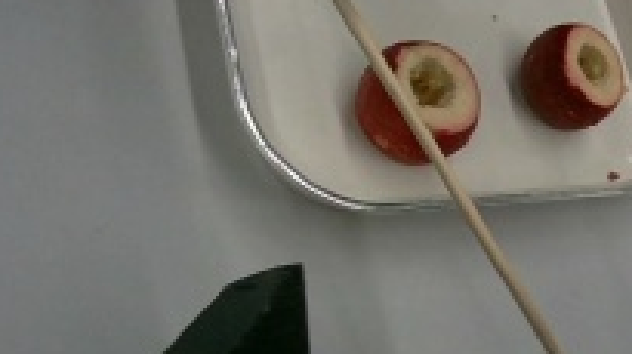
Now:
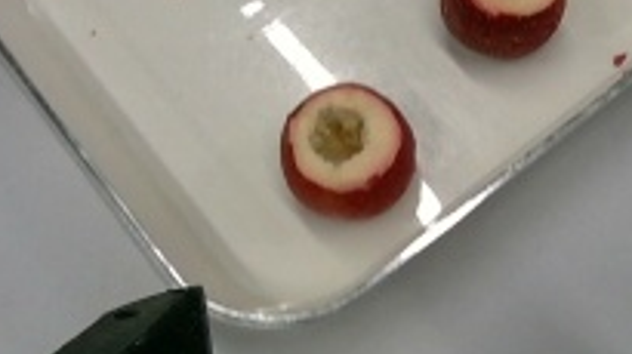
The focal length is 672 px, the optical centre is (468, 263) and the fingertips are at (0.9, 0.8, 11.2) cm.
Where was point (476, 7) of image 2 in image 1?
[563, 71]
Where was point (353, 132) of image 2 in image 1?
[432, 91]
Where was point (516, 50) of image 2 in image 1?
[560, 121]
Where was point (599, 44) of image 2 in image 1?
[606, 157]
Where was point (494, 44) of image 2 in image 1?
[552, 106]
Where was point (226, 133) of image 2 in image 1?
[315, 21]
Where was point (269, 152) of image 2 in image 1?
[346, 61]
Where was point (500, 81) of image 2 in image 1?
[534, 135]
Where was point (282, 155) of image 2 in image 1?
[377, 66]
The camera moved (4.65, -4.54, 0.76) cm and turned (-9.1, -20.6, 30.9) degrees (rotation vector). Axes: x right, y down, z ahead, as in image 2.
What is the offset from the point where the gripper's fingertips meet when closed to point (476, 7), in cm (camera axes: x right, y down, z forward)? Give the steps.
In image 1: (563, 71)
Lens distortion: small
With the camera's turn undone = (563, 71) rotated by (9.1, 20.6, -30.9) degrees = (667, -168)
Shift in x = 667 - 476 = 191 px
Pixels from centre = 667 - 468 = 199 px
Depth = (focal length * move right - pixels from centre * move ahead) / shift = (672 * 4.65 - 199 * 0.76) / 191 = (3124.8 - 151.24) / 191 = 2973.56 / 191 = 15.6 cm
Right of the camera = (x - centre x) * depth / focal length = (476 - 468) * 15.6 / 672 = 0.2 cm
Down from the camera = (y - centre y) * depth / focal length = (7 - 263) * 15.6 / 672 = -5.9 cm
From the fingertips = (right, down, depth) - fingertips = (0.2, -5.9, 15.6) - (0.9, 0.8, 11.2) = (-0.7, -6.7, 4.4) cm
Would closing now pinch that exact spot? no
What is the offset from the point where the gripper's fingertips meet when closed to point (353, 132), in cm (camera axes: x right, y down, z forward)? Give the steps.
In image 1: (432, 91)
Lens distortion: small
With the camera's turn undone = (432, 91) rotated by (9.1, 20.6, -30.9) degrees = (550, -49)
Shift in x = 550 - 353 = 197 px
Pixels from centre = 550 - 468 = 82 px
Depth = (focal length * move right - pixels from centre * move ahead) / shift = (672 * 4.65 - 82 * 0.76) / 197 = (3124.8 - 62.32) / 197 = 3062.48 / 197 = 15.5 cm
Right of the camera = (x - centre x) * depth / focal length = (353 - 468) * 15.5 / 672 = -2.7 cm
Down from the camera = (y - centre y) * depth / focal length = (132 - 263) * 15.5 / 672 = -3.0 cm
From the fingertips = (right, down, depth) - fingertips = (-2.7, -3.0, 15.5) - (0.9, 0.8, 11.2) = (-3.6, -3.8, 4.3) cm
Would closing now pinch that exact spot? no
